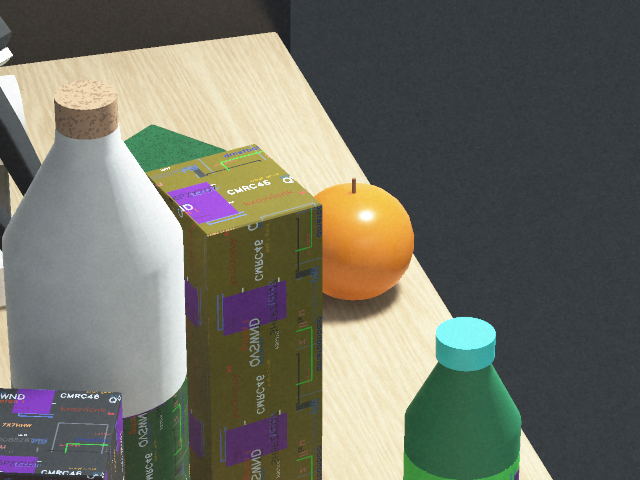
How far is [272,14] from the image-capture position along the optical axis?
6.727 feet

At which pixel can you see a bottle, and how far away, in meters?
[101,283], 1.307 meters

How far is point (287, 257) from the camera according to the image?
144.5 centimetres

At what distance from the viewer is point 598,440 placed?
324.8 centimetres

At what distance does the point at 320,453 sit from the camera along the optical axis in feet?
4.988

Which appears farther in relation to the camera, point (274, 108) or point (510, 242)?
point (510, 242)

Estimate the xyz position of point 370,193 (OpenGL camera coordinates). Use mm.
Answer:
(31, 29, -1712)

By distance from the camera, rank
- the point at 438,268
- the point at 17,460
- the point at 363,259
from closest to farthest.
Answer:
the point at 17,460, the point at 363,259, the point at 438,268

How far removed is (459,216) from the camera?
12.126 feet

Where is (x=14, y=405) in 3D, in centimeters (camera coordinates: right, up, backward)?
(-14.2, -7.7, -128.9)

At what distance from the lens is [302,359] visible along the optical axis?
1483 millimetres

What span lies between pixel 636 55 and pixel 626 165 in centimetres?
33.8

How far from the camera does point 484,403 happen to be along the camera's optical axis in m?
1.387

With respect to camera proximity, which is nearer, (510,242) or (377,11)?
(510,242)

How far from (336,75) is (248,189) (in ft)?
8.545

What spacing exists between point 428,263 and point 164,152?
5.792 feet

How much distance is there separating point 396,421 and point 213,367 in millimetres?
197

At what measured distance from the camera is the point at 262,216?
4.686 feet
